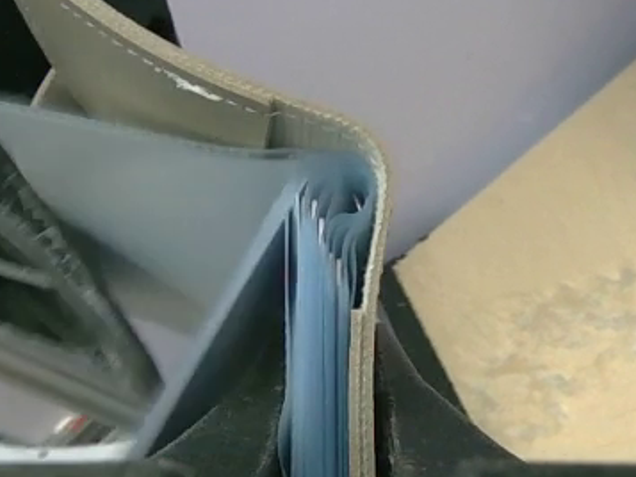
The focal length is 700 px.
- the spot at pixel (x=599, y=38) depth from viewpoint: 649 millimetres
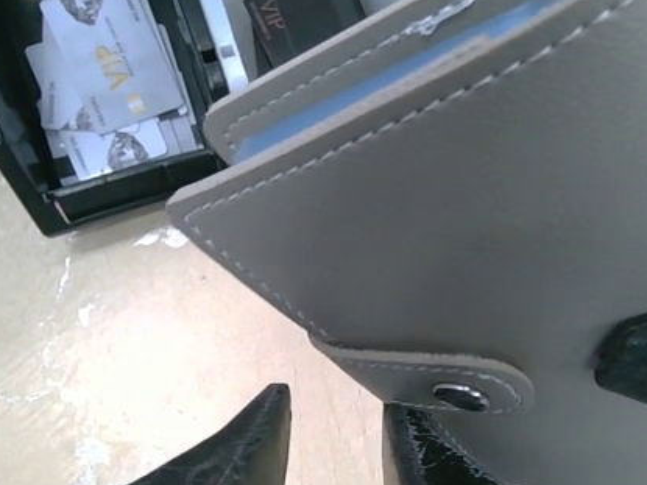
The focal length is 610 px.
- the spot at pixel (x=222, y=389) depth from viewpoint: 383 millimetres
